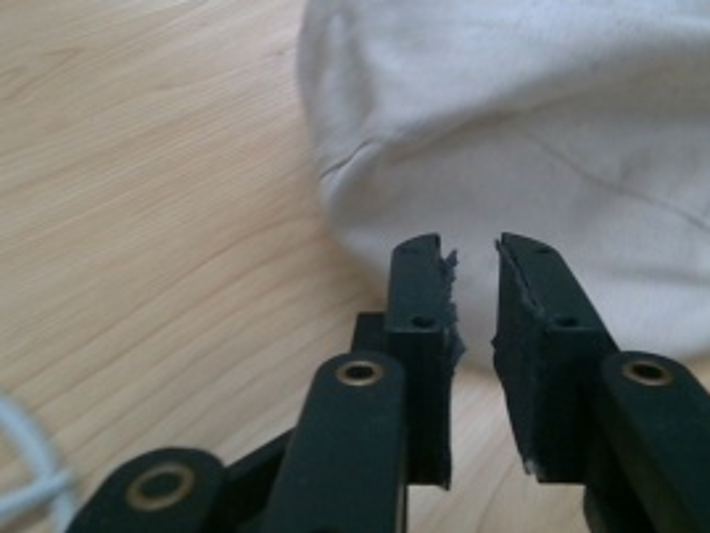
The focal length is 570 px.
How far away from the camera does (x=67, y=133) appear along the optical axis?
0.252 meters

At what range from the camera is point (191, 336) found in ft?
0.642

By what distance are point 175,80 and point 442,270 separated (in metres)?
0.216

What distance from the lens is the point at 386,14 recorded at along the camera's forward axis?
16.4 centimetres

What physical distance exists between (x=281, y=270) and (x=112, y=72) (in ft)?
0.461

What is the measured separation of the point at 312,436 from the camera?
0.063 m

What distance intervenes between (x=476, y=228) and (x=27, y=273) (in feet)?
0.518

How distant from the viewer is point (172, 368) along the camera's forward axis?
0.190 m

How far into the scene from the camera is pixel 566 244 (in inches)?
6.70

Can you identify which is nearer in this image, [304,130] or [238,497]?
[238,497]

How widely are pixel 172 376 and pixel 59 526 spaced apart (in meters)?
0.048

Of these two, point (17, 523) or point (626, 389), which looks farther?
point (17, 523)

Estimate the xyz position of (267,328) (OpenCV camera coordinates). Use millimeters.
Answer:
(-28, 21, 196)

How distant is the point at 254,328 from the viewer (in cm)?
19.6

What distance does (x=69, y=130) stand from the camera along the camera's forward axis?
0.252 metres

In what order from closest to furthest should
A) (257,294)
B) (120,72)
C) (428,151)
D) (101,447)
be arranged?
(428,151), (101,447), (257,294), (120,72)

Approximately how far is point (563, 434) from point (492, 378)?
10.5cm

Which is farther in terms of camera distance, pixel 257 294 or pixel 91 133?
pixel 91 133

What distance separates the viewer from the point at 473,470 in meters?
0.167

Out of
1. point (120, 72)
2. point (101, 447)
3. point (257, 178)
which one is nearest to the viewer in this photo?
point (101, 447)

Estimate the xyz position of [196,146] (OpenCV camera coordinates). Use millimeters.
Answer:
(-65, -50, 245)

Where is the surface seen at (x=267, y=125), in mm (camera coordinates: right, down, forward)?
(-37, -61, 250)

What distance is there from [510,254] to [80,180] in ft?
0.637
